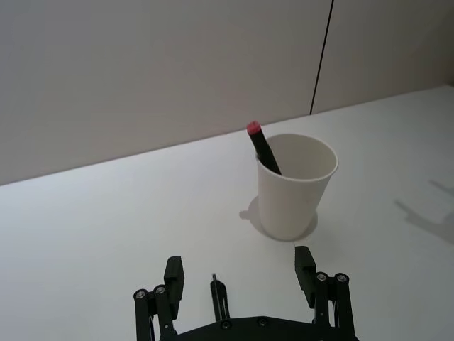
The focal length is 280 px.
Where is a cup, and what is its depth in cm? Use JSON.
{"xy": [289, 195], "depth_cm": 32.2}
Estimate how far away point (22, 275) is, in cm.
34.5
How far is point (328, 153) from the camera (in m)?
0.34
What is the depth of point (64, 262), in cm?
35.9
